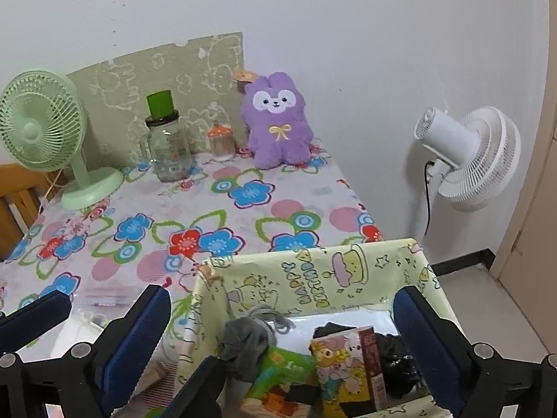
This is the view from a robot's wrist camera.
A gripper closing on the purple plush bunny needs an opening of about 117 mm.
The white fan seen at [478, 148] lies at a distance from the purple plush bunny seen at [274, 105] of about 489 mm.
The camera sees the purple plush bunny at a depth of 579 mm.
The camera sees the yellow cartoon tissue pack seen at [348, 364] at a depth of 193 mm.
